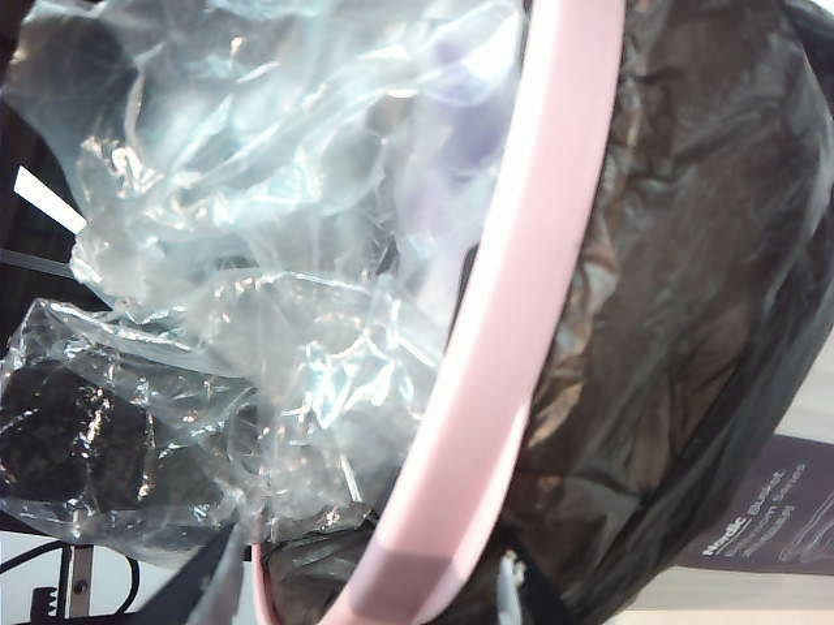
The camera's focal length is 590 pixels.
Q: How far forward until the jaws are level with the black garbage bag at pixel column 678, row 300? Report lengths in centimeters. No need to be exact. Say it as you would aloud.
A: Two centimetres
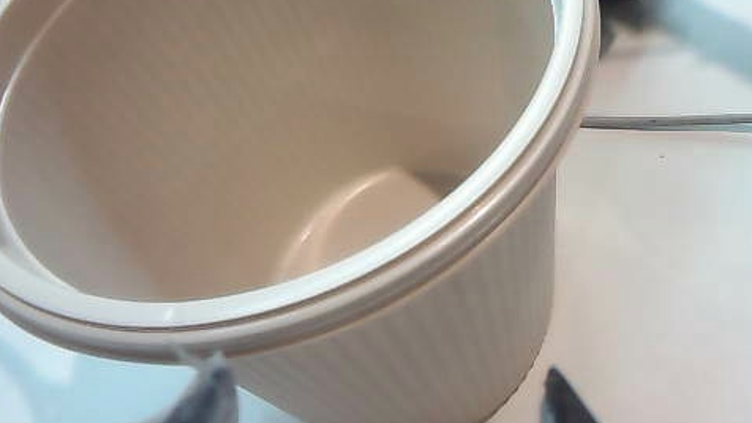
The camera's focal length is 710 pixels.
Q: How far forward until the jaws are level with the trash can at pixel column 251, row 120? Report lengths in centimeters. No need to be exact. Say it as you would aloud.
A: Thirty centimetres
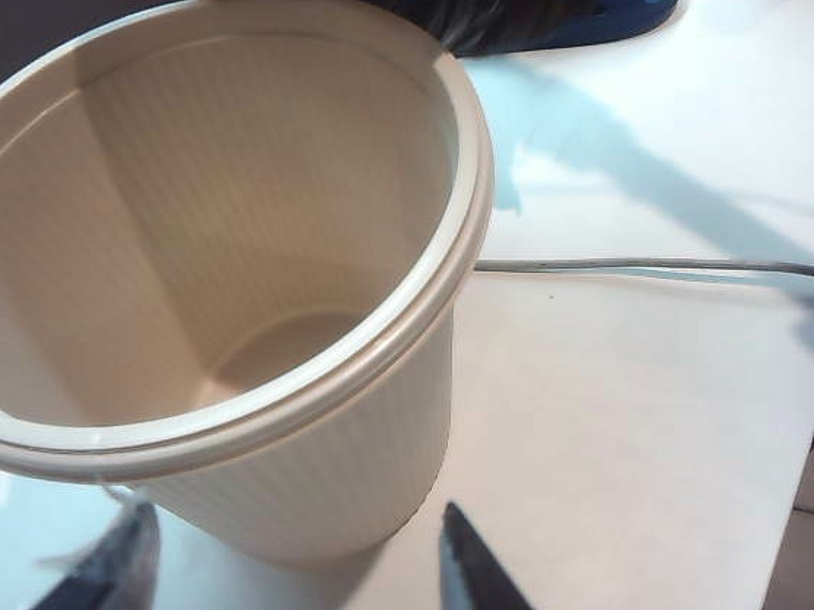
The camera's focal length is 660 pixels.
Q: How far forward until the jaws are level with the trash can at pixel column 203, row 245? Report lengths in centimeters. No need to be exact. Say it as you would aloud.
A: Thirty-two centimetres
